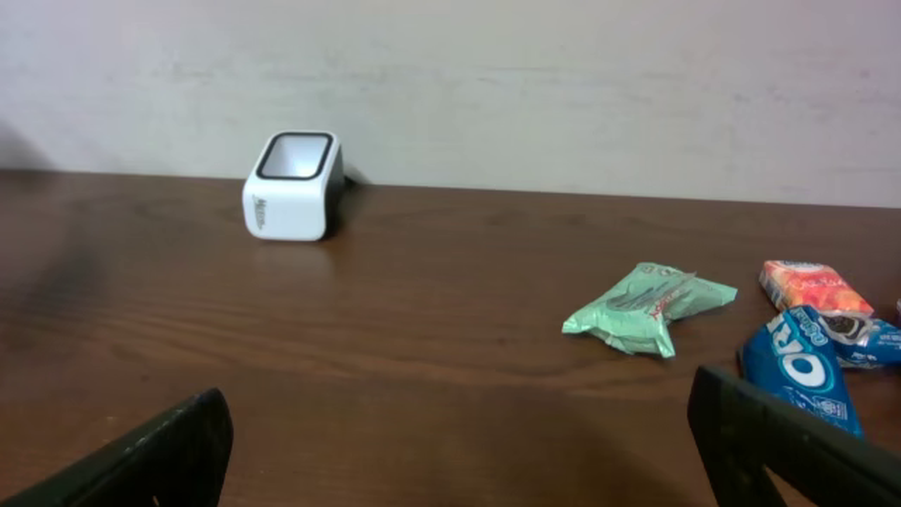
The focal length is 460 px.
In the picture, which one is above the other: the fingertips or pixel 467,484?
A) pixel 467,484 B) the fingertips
B
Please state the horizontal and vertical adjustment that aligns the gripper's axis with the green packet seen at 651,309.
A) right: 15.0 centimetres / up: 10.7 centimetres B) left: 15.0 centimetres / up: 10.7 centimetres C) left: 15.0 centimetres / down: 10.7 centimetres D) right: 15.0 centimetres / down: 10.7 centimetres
D
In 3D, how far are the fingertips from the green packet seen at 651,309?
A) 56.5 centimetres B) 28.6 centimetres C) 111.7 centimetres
B
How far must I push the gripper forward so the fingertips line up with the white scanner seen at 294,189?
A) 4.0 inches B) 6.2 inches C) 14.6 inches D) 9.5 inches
C
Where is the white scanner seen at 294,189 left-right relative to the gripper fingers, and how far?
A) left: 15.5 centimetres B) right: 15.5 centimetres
A
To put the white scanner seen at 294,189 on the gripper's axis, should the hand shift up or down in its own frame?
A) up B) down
B
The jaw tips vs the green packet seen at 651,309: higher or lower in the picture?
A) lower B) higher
A
